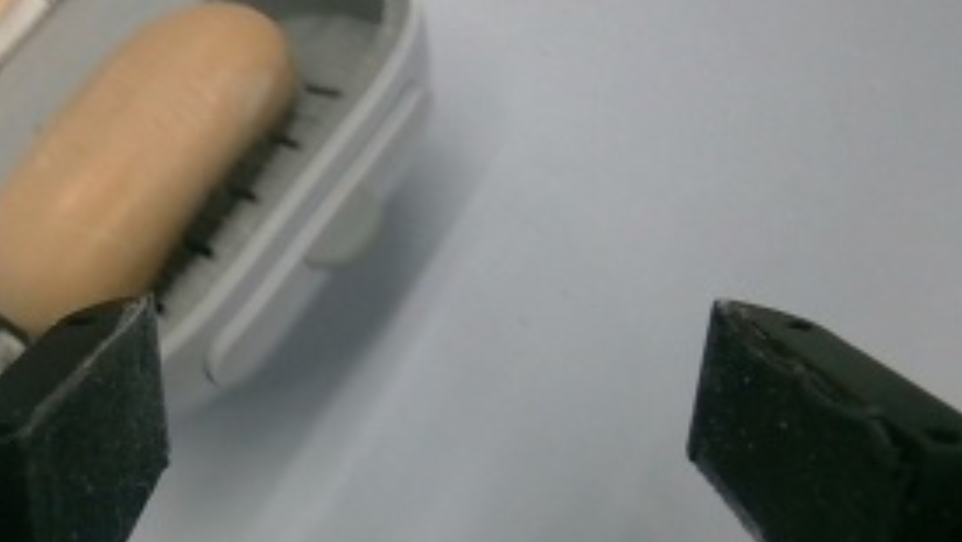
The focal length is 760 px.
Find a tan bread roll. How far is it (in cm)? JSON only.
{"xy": [127, 155], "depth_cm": 15.7}
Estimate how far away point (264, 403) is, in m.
0.204
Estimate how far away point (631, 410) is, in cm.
19.9
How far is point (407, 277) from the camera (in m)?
0.213
